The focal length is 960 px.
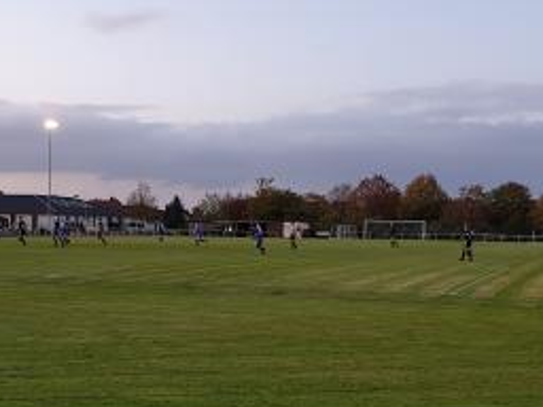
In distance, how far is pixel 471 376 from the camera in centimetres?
1222

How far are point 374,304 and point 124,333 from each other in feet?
26.8

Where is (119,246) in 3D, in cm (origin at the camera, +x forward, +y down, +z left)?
(5894, 271, 945)

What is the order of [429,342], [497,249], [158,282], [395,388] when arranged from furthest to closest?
[497,249], [158,282], [429,342], [395,388]

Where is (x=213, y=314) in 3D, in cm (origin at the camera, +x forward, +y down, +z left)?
(1872, 220, 115)

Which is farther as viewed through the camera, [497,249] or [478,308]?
[497,249]

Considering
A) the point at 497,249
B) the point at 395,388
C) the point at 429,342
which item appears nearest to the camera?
the point at 395,388

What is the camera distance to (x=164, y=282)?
88.8 feet

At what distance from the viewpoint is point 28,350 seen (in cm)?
1316

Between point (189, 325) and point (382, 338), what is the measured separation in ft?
11.2

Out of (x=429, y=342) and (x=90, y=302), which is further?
(x=90, y=302)

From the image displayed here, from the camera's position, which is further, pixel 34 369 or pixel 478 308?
pixel 478 308

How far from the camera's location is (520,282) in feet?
100

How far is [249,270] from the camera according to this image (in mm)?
34520

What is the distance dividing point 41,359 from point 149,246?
48214 millimetres

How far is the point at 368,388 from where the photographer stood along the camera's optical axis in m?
11.1

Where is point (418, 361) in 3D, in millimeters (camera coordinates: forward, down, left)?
(13258, 2171, -1997)

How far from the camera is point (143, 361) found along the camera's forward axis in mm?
12502

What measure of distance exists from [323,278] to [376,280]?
1.66m

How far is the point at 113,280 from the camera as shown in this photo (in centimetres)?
2744

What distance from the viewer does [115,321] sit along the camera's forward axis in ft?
56.2

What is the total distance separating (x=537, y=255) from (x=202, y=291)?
37358 millimetres

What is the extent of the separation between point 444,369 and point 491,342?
3.24 metres
